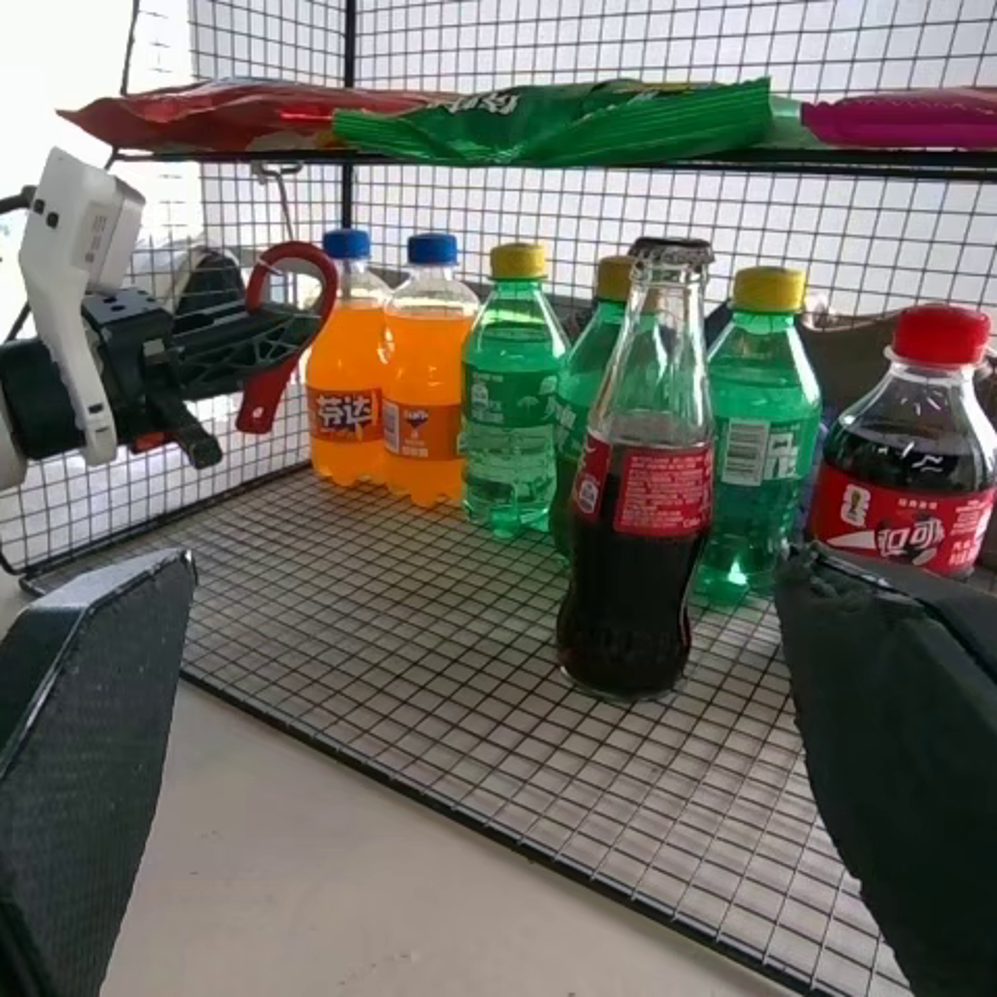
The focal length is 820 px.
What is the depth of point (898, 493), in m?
0.294
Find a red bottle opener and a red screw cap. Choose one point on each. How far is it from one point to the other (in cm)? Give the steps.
Red bottle opener: at (262, 399), depth ≈ 38.0 cm
Red screw cap: at (941, 335), depth ≈ 28.8 cm
Difference across the image ≈ 25.8 cm
Depth difference = 38.0 - 28.8 = 9.2 cm
Distance = √(difference across the image² + depth difference²) = √(25.8² + 9.2²) = 27.4 cm
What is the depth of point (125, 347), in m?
0.309
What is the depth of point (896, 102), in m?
0.194
